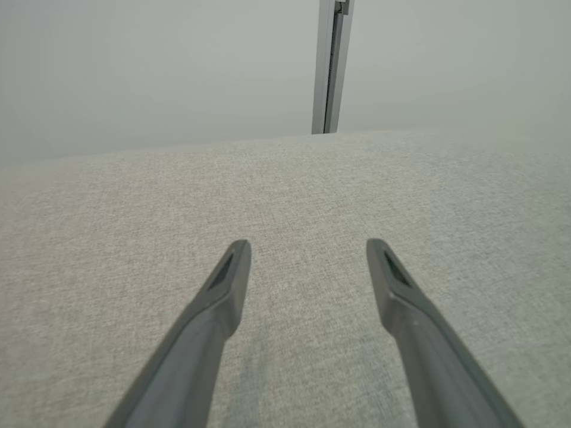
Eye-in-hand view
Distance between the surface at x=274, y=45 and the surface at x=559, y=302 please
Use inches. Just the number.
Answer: 21.8
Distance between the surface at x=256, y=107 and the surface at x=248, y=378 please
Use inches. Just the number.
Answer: 21.6
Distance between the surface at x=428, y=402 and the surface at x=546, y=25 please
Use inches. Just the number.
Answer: 37.1
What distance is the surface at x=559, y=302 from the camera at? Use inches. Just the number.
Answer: 5.6
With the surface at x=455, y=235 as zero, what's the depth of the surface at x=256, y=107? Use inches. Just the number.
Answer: 16.0
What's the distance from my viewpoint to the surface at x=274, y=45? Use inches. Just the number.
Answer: 21.1
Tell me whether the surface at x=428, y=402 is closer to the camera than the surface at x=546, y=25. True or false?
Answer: True.
